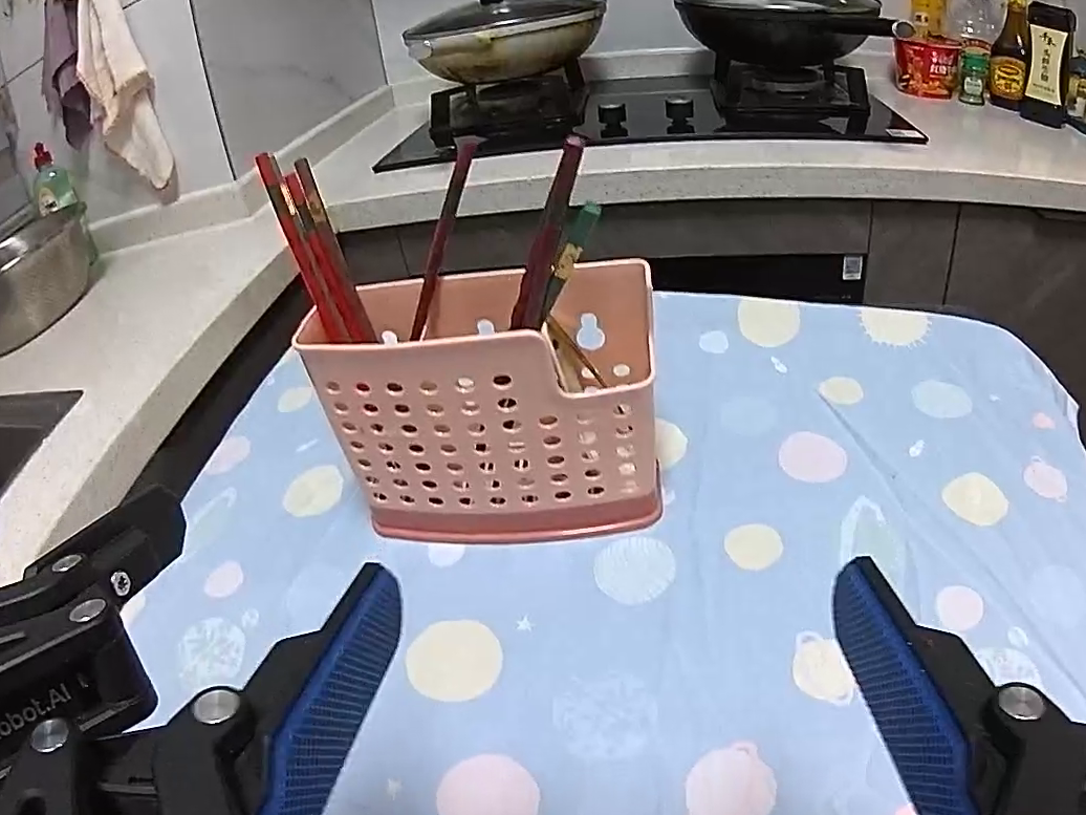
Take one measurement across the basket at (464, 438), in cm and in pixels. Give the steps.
Physical span ≈ 15.8 cm
Opposite edges: (469, 274), (491, 542)
Apparent span = √((491 - 469)² + (542 - 274)²) = 269 px
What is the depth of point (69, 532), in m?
0.338
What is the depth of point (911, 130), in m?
0.760
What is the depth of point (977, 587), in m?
0.320
